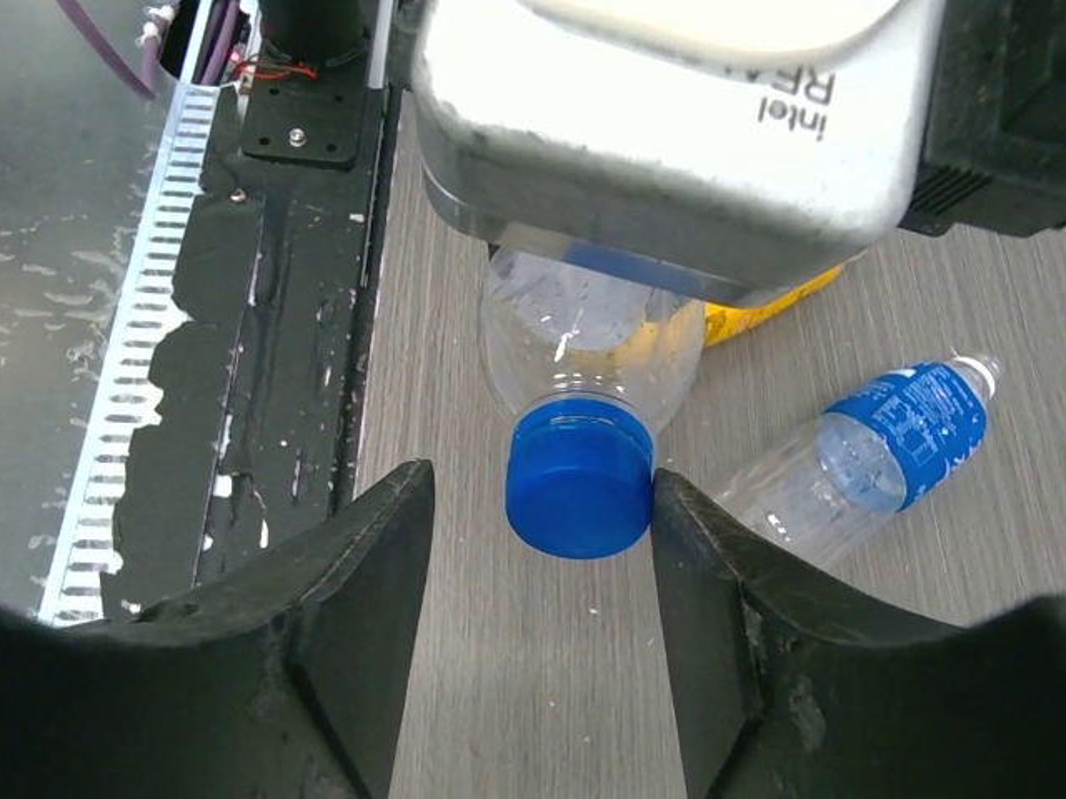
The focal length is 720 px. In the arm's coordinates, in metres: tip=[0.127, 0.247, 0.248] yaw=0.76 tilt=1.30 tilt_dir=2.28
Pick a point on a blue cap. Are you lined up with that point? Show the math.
Blue cap: at (580, 450)
Spot straight below the gripper: (537, 482)
Error right in the image ≈ 0.006 m
Error up in the image ≈ 0.004 m
Image right, in the arm's axes = (cos(yaw), sin(yaw)) = (cos(0.76), sin(0.76)) = (0.725, 0.689)
Image up, in the arm's axes = (-sin(yaw), cos(yaw)) = (-0.689, 0.725)
Move = error right × image right + error up × image up = 0.006 × (0.725, 0.689) + 0.004 × (-0.689, 0.725) = (0.002, 0.007) m
Target = tip + move = (0.127, 0.247) + (0.002, 0.007) = (0.129, 0.254) m
Length of the move = √(0.002² + 0.007²) = 0.007 m
Lined up (within 0.02 m)? 0.007 < 0.02, so yes
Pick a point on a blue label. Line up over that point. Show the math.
Blue label: at (918, 406)
Spot straight below the gripper: (537, 482)
Error right in the image ≈ 0.226 m
Error up in the image ≈ 0.104 m
Image right, in the arm's axes = (cos(yaw), sin(yaw)) = (cos(0.76), sin(0.76)) = (0.725, 0.689)
Image up, in the arm's axes = (-sin(yaw), cos(yaw)) = (-0.689, 0.725)
Move = error right × image right + error up × image up = 0.226 × (0.725, 0.689) + 0.104 × (-0.689, 0.725) = (0.092, 0.231) m
Target = tip + move = (0.127, 0.247) + (0.092, 0.231) = (0.219, 0.478) m
Length of the move = √(0.092² + 0.231²) = 0.249 m
Already lined up (within 0.02 m)? 0.249 ≥ 0.02, so no
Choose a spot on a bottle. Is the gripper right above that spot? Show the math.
Bottle: at (873, 453)
Spot straight below the gripper: (537, 482)
Error right in the image ≈ 0.197 m
Error up in the image ≈ 0.078 m
Image right, in the arm's axes = (cos(yaw), sin(yaw)) = (cos(0.76), sin(0.76)) = (0.725, 0.689)
Image up, in the arm's axes = (-sin(yaw), cos(yaw)) = (-0.689, 0.725)
Move = error right × image right + error up × image up = 0.197 × (0.725, 0.689) + 0.078 × (-0.689, 0.725) = (0.089, 0.192) m
Target = tip + move = (0.127, 0.247) + (0.089, 0.192) = (0.216, 0.439) m
Length of the move = √(0.089² + 0.192²) = 0.212 m
Lined up (within 0.02 m)? 0.212 ≥ 0.02, so no
